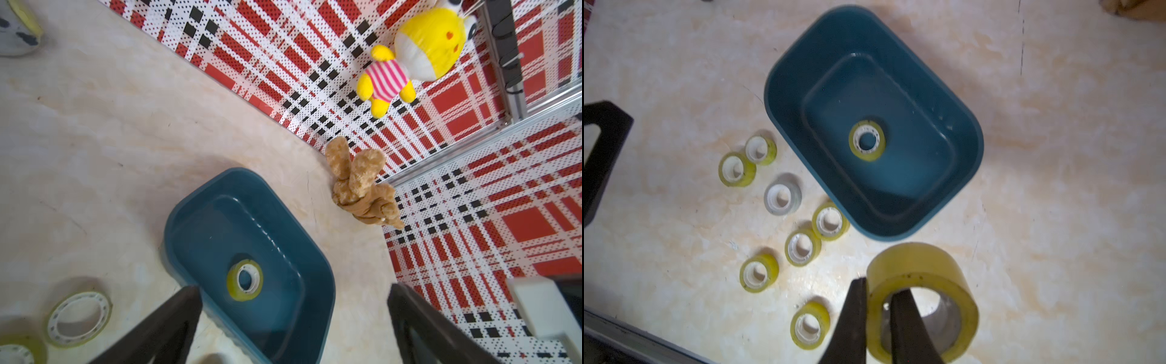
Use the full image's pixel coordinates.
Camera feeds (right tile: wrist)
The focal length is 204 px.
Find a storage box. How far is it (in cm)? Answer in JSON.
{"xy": [772, 103], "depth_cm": 25.3}
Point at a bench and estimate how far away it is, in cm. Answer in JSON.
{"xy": [1055, 158], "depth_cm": 25.9}
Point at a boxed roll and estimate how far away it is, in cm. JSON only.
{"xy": [867, 140], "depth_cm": 29.1}
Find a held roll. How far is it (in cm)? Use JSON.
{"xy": [924, 267], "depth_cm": 7.9}
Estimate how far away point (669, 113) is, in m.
0.34
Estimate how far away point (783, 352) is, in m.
0.28
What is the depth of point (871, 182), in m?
0.29
